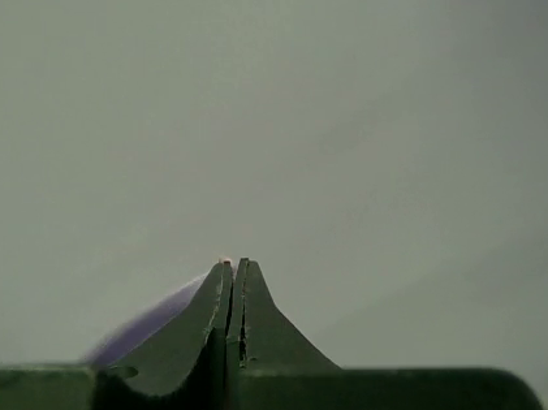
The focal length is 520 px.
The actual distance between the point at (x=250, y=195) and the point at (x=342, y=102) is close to 19.8 cm.
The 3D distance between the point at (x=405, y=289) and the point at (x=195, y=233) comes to 34.6 cm.
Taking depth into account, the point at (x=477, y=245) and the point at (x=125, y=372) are 77.6 cm apart.
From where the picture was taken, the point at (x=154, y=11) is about 69.3 cm away.
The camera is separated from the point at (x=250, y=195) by 79.0 cm.
